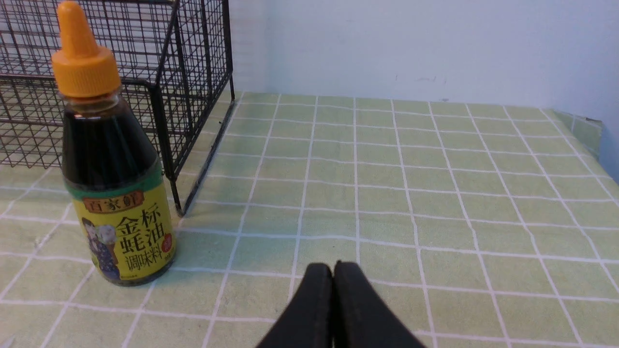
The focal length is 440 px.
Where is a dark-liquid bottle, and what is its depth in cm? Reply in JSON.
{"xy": [110, 158], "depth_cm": 25.7}
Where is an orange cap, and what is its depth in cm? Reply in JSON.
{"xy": [84, 68], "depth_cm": 22.9}
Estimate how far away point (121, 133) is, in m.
0.256
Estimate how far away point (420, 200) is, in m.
0.420
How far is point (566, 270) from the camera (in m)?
0.354
